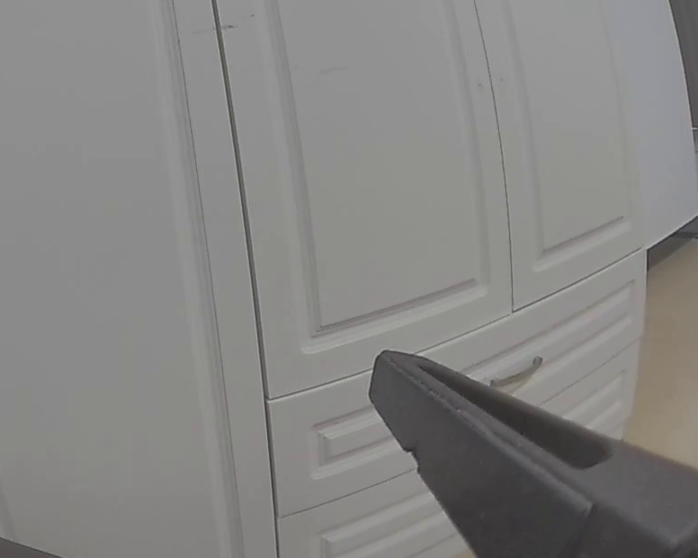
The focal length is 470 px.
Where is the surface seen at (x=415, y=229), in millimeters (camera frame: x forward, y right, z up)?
(629, 85, 61)

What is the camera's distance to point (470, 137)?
0.65 m

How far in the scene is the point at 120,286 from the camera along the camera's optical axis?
1.495 ft

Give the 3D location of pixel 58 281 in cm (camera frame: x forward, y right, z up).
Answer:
(42.2, -28.9, -1.7)

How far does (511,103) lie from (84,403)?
69.2 cm

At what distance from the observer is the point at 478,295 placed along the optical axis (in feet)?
2.33

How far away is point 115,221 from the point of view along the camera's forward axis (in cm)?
43.7

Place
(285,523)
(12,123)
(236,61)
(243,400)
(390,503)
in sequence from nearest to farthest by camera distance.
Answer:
1. (12,123)
2. (236,61)
3. (243,400)
4. (285,523)
5. (390,503)

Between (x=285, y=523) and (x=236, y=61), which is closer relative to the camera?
(x=236, y=61)

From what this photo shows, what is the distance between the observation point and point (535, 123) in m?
0.72

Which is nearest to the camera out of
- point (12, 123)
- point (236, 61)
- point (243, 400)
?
point (12, 123)

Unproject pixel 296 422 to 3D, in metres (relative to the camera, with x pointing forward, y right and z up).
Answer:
(0.602, -0.057, -0.179)

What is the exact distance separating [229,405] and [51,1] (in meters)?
0.50

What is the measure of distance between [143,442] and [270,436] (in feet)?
0.50

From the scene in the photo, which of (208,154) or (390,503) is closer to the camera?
(208,154)

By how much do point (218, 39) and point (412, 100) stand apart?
265 mm

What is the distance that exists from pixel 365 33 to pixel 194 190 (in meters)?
0.29

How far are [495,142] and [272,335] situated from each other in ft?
1.34

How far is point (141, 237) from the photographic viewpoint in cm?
45.5

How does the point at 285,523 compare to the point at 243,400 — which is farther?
the point at 285,523

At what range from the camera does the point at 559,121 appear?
74.8 cm

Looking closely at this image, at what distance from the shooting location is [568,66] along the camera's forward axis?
744 mm

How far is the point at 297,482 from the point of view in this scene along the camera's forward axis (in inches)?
24.68
